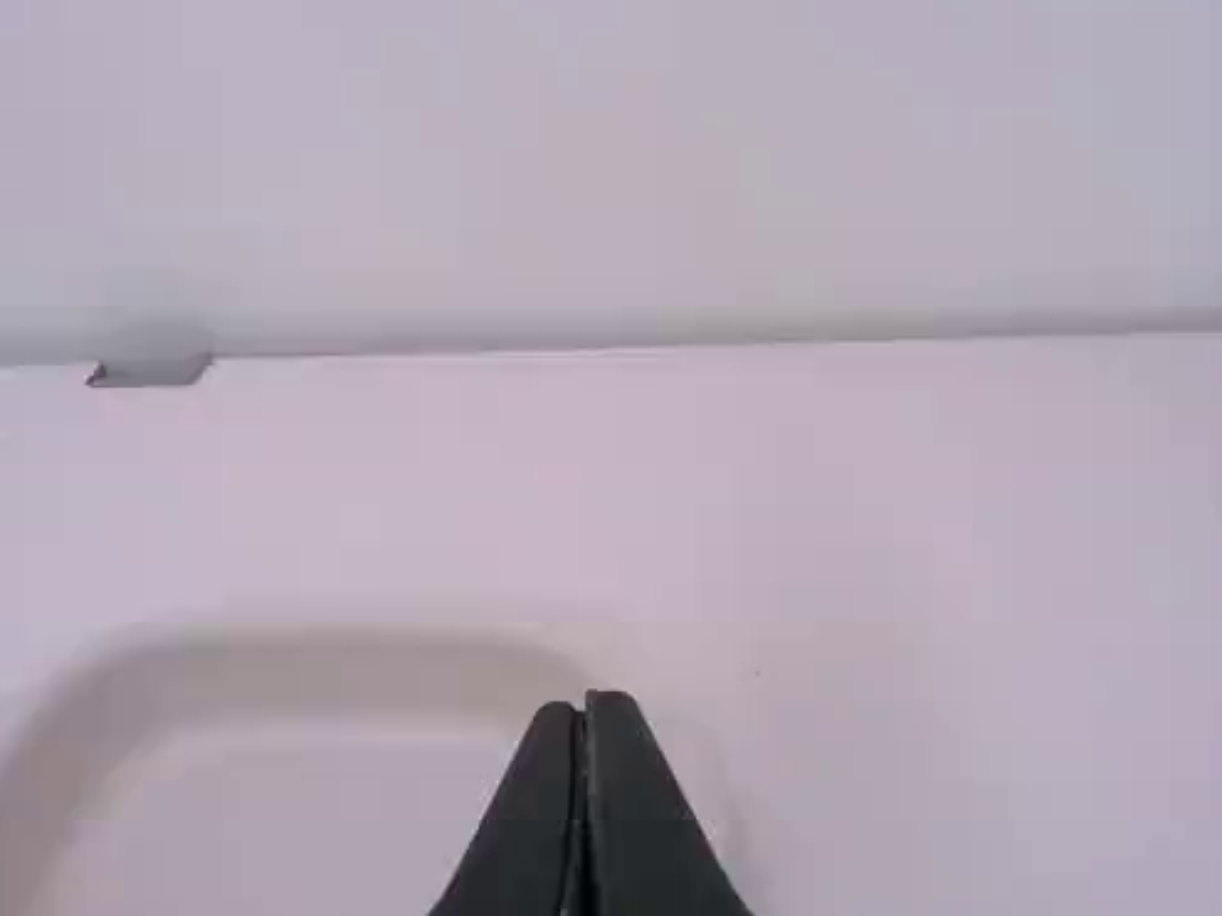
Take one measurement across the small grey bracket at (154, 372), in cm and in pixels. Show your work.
Actual span: about 7.0 cm
Edge pixels: (89, 377), (205, 369)
Span in the image = sqrt((205 - 89)^2 + (377 - 369)^2) = 116 px
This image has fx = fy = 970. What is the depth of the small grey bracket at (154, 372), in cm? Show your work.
Distance = focal length * actual span / span in the image = 970 * 7.0 / 116 = 58.5 cm
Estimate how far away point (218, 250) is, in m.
0.564
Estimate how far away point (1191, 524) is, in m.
0.429
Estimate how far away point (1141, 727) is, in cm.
33.4
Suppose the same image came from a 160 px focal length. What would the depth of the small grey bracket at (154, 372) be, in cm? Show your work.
Distance = focal length * actual span / span in the image = 160 * 7.0 / 116 = 9.7 cm
